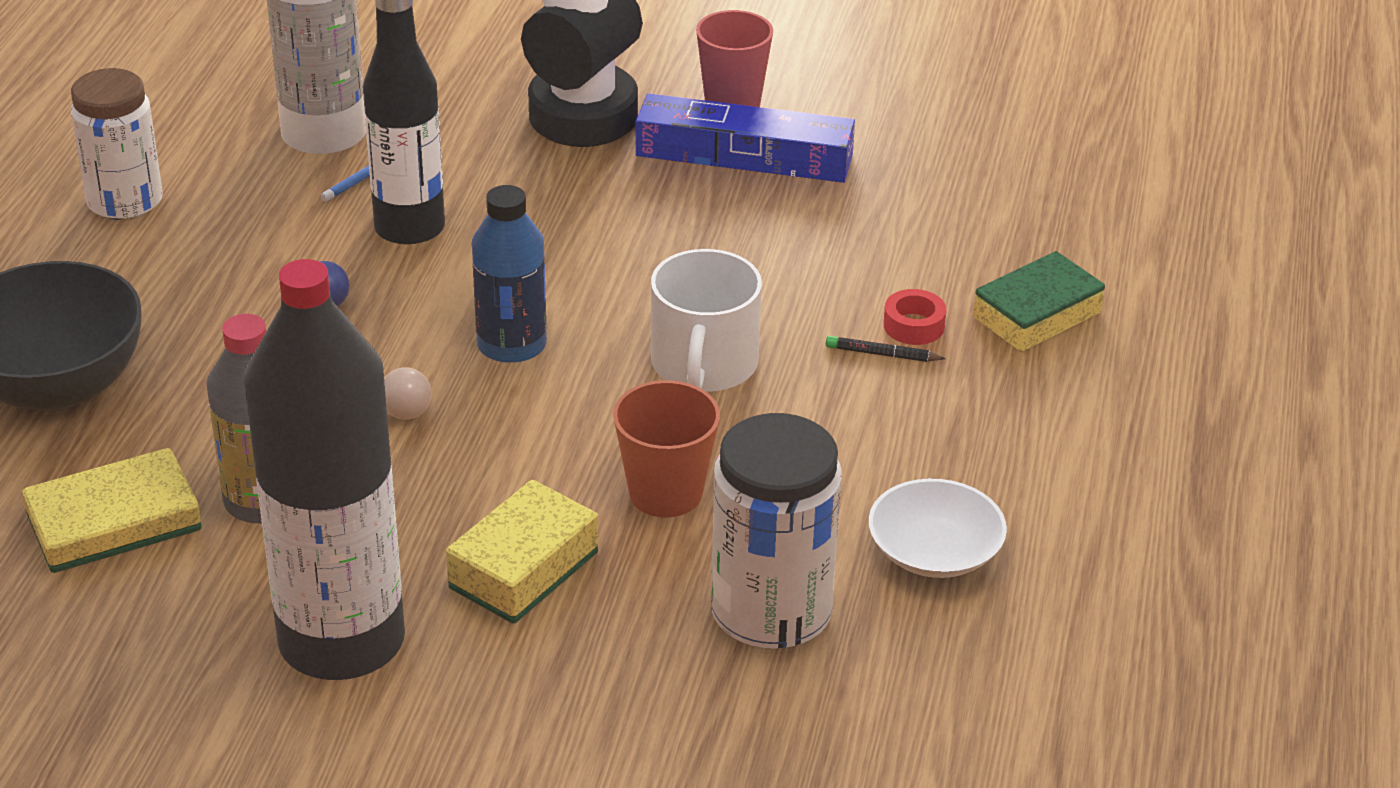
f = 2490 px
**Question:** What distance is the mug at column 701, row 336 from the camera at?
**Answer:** 1.89 m

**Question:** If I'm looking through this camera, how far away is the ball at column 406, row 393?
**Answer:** 1.88 m

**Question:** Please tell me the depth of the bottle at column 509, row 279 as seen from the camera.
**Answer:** 1.91 m

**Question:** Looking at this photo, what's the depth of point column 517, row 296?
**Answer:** 1.92 m

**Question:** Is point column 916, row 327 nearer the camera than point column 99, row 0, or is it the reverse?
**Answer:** point column 916, row 327

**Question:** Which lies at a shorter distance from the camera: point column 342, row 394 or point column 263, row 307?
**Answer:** point column 342, row 394

